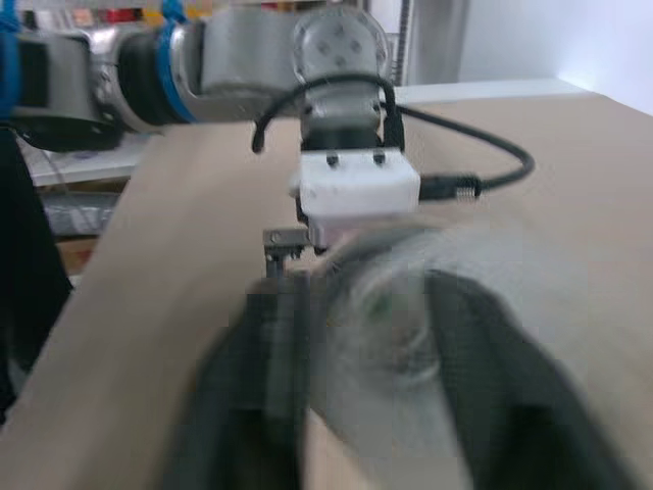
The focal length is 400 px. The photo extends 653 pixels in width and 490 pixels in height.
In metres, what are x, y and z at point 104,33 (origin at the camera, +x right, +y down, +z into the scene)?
(-0.146, -0.139, 0.263)

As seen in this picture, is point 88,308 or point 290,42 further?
point 88,308

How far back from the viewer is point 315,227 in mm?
169

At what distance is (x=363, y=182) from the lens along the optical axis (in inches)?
6.34

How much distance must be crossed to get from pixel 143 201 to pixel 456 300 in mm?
427

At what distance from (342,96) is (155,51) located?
0.120m

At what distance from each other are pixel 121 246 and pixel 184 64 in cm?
20.8

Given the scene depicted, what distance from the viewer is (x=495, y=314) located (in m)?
0.076

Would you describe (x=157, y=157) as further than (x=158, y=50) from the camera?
Yes

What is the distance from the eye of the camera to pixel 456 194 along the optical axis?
0.571 feet

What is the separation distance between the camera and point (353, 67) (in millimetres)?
220

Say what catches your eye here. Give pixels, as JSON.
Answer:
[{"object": "white shuttlecock", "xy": [393, 317]}]

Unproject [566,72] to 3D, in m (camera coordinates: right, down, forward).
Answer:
(0.464, -0.334, 0.773)

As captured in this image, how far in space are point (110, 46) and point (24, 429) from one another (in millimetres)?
239

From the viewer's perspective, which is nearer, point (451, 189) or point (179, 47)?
point (451, 189)

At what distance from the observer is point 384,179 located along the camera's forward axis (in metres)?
0.162

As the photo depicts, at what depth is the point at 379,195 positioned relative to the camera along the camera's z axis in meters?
0.162

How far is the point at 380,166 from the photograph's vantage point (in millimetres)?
171
